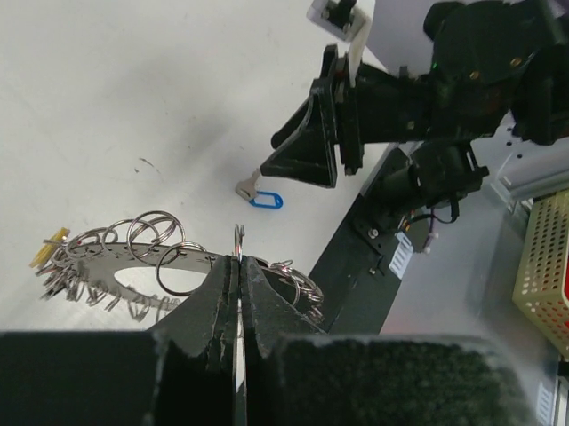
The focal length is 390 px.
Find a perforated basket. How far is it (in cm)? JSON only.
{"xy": [541, 301], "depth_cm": 63.2}
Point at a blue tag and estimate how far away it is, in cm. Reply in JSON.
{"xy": [276, 204], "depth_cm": 48.7}
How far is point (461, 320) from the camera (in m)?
0.589
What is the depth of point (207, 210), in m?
0.443
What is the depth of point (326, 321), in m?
0.470
